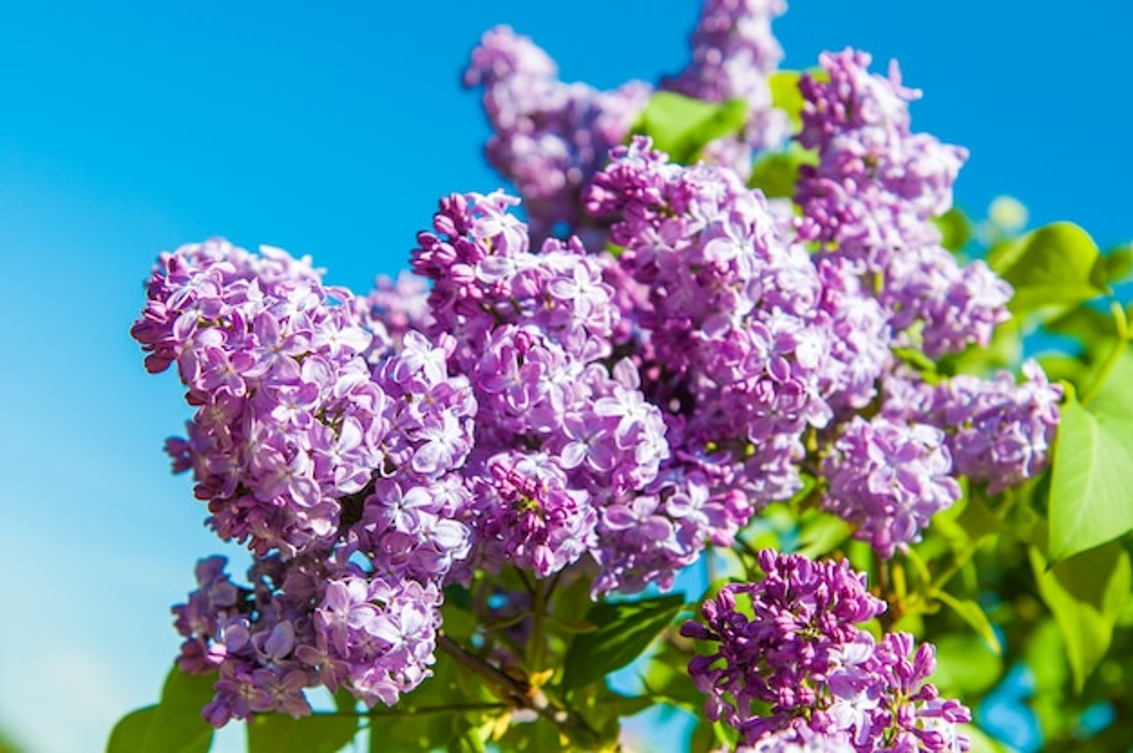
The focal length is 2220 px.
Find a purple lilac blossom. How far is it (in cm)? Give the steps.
Pixel: (310, 480)
Opposite edges: (263, 252), (364, 701)
Size in pixels = sqrt((364 - 263)^2 + (701 - 252)^2) = 460 px
True size ≈ 12.0 cm
Distance from the camera = focal length * true size / size in pixels = 2220 * 12.0 / 460 = 57.9 cm
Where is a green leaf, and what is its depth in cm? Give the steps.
Pixel: (1085, 601)
Opposite edges: (1079, 692), (1086, 552)
Size in pixels = sqrt((1086 - 1079)^2 + (692 - 552)^2) = 140 px
True size ≈ 4.7 cm
Distance from the camera = focal length * true size / size in pixels = 2220 * 4.7 / 140 = 74.5 cm
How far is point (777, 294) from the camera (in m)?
0.638
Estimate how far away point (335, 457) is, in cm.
56.5
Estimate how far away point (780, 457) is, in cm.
64.6
